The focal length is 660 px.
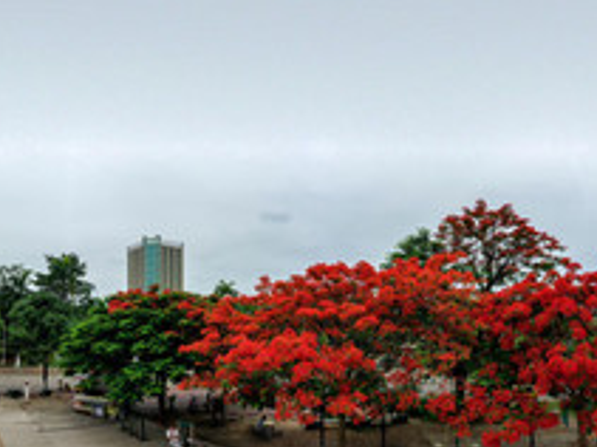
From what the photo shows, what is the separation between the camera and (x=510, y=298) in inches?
498

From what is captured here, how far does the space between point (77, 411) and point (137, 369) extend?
7.21 m

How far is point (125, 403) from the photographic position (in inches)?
773

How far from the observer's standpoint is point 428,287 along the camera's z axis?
13.1m

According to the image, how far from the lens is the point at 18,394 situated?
31481 millimetres

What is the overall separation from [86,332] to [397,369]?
434 inches

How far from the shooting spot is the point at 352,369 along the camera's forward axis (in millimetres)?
12535

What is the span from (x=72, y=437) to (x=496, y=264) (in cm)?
1546

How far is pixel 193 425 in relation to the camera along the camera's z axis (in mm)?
20868

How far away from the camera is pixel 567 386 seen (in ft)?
36.9

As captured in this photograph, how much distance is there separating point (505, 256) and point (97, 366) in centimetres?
1445

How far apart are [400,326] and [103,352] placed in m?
9.88

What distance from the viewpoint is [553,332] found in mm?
12033

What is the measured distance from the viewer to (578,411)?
1125 cm

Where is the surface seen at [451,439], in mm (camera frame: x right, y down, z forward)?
(4186, 5842, 16503)

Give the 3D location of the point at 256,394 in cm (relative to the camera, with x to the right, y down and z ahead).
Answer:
(-77, 416, 1576)

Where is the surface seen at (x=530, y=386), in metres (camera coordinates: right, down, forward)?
(4.61, 3.21, 11.91)
